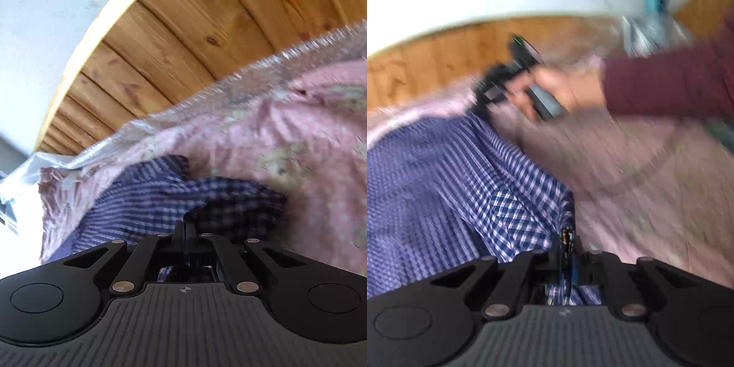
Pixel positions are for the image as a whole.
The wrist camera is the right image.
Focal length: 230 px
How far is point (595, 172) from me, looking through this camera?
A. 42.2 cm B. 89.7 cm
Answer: A. 42.2 cm
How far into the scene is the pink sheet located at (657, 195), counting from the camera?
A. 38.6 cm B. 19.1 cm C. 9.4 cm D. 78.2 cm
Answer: A. 38.6 cm
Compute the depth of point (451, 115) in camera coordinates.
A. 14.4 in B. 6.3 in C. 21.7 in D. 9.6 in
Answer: C. 21.7 in
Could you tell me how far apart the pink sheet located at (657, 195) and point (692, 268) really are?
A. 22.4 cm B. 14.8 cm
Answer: B. 14.8 cm
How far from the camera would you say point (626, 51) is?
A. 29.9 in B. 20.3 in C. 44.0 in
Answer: A. 29.9 in
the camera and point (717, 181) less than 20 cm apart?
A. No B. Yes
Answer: A. No
